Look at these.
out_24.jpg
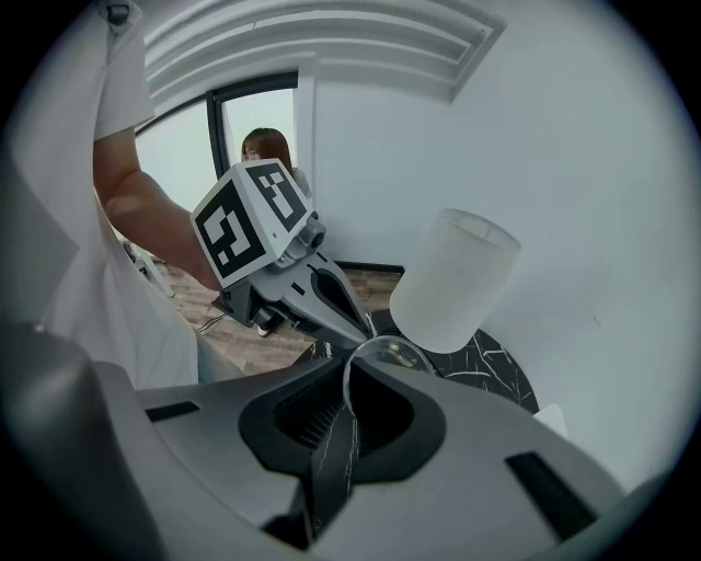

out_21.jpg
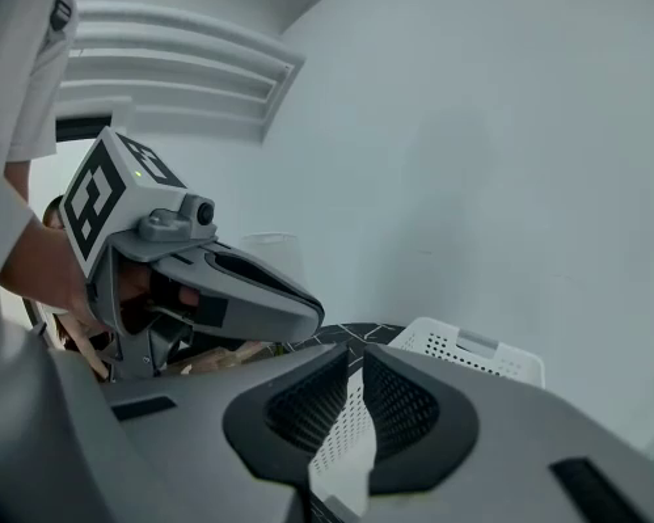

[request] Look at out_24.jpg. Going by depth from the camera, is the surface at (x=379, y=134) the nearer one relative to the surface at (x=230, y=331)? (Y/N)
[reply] Y
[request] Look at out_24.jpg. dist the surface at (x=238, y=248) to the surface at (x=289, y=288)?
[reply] My estimate is 4.9 cm.
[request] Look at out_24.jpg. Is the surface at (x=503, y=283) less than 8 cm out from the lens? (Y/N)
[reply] N
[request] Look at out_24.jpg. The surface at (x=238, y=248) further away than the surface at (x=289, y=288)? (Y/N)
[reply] N
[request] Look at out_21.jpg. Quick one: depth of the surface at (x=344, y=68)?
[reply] Estimated at 67.6 cm.
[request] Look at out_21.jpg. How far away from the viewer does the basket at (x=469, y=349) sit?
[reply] I'd estimate 31.4 cm.
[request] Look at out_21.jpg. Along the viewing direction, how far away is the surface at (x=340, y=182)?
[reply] It's about 83.4 cm away.
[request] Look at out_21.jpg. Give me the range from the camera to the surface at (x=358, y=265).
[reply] Roughly 84.5 cm from the viewpoint.
